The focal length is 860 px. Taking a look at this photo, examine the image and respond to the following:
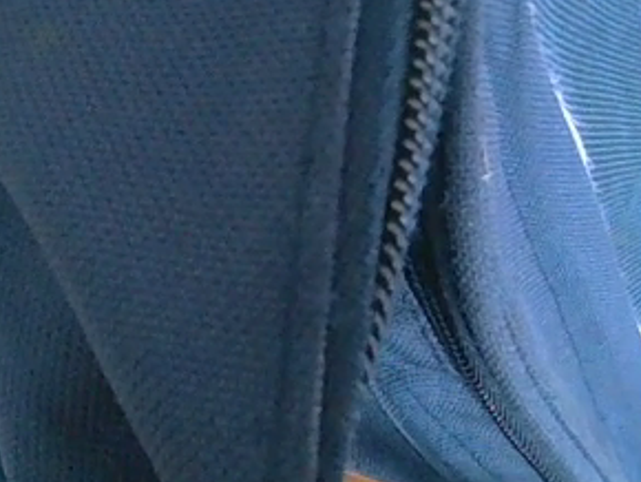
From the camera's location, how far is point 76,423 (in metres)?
0.088

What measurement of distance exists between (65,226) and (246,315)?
0.73 inches

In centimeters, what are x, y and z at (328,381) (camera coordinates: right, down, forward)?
(0.0, 1.0, 6.3)

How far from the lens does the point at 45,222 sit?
2.86 inches

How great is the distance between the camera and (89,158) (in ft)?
0.235

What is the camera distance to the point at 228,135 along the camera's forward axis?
0.067 m

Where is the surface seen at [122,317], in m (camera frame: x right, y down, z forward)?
(-0.016, 0.006, 0.069)

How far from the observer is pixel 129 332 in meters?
0.069

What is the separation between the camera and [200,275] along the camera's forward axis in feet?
0.220

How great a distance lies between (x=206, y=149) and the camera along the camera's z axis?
0.223ft

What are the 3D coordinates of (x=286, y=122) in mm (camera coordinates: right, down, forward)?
(-3, -9, 65)

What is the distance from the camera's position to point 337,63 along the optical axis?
0.063m

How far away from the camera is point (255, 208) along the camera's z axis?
6.6 cm
